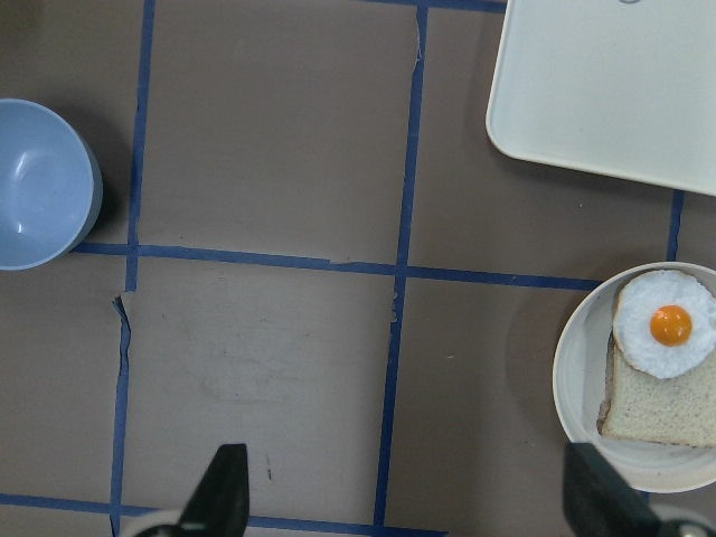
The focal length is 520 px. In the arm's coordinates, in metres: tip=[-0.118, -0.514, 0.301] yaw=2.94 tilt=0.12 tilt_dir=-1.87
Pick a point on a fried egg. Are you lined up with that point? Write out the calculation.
Fried egg: at (665, 318)
Going straight down, the gripper lands at: (374, 337)
Error right in the picture ≈ 0.242 m
Error up in the picture ≈ 0.014 m
Picture right, in the arm's axes = (cos(yaw), sin(yaw)) = (cos(2.94), sin(2.94)) = (-0.980, 0.200)
Picture up, in the arm's axes = (-sin(yaw), cos(yaw)) = (-0.200, -0.980)
Move = error right * picture right + error up * picture up = 0.242 * (-0.980, 0.200) + 0.014 * (-0.200, -0.980) = (-0.240, 0.035) m
New position = tip + move = (-0.118, -0.514) + (-0.240, 0.035) = (-0.358, -0.479) m
Distance to move = sqrt((-0.240)^2 + 0.035^2) = 0.243 m
Lined up (within 0.02 m)? 0.243 >= 0.02, so no
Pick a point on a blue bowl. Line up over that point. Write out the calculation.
Blue bowl: at (50, 178)
Going straight down, the gripper lands at: (374, 337)
Error right in the picture ≈ -0.281 m
Error up in the picture ≈ 0.148 m
Picture right, in the arm's axes = (cos(yaw), sin(yaw)) = (cos(2.94), sin(2.94)) = (-0.980, 0.200)
Picture up, in the arm's axes = (-sin(yaw), cos(yaw)) = (-0.200, -0.980)
Move = error right * picture right + error up * picture up = -0.281 * (-0.980, 0.200) + 0.148 * (-0.200, -0.980) = (0.246, -0.201) m
New position = tip + move = (-0.118, -0.514) + (0.246, -0.201) = (0.128, -0.715) m
Distance to move = sqrt(0.246^2 + (-0.201)^2) = 0.318 m
Lined up to begin with (within 0.02 m)? 0.318 >= 0.02, so no
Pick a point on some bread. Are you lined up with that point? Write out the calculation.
Bread: at (644, 407)
Going straight down, the gripper lands at: (374, 337)
Error right in the picture ≈ 0.233 m
Error up in the picture ≈ -0.065 m
Picture right, in the arm's axes = (cos(yaw), sin(yaw)) = (cos(2.94), sin(2.94)) = (-0.980, 0.200)
Picture up, in the arm's axes = (-sin(yaw), cos(yaw)) = (-0.200, -0.980)
Move = error right * picture right + error up * picture up = 0.233 * (-0.980, 0.200) + (-0.065) * (-0.200, -0.980) = (-0.215, 0.110) m
New position = tip + move = (-0.118, -0.514) + (-0.215, 0.110) = (-0.333, -0.404) m
Distance to move = sqrt((-0.215)^2 + 0.110^2) = 0.242 m
Lined up (within 0.02 m)? 0.242 >= 0.02, so no
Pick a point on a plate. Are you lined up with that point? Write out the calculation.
Plate: at (652, 467)
Going straight down, the gripper lands at: (374, 337)
Error right in the picture ≈ 0.244 m
Error up in the picture ≈ -0.121 m
Picture right, in the arm's axes = (cos(yaw), sin(yaw)) = (cos(2.94), sin(2.94)) = (-0.980, 0.200)
Picture up, in the arm's axes = (-sin(yaw), cos(yaw)) = (-0.200, -0.980)
Move = error right * picture right + error up * picture up = 0.244 * (-0.980, 0.200) + (-0.121) * (-0.200, -0.980) = (-0.215, 0.167) m
New position = tip + move = (-0.118, -0.514) + (-0.215, 0.167) = (-0.333, -0.347) m
Distance to move = sqrt((-0.215)^2 + 0.167^2) = 0.272 m
Lined up (within 0.02 m)? 0.272 >= 0.02, so no
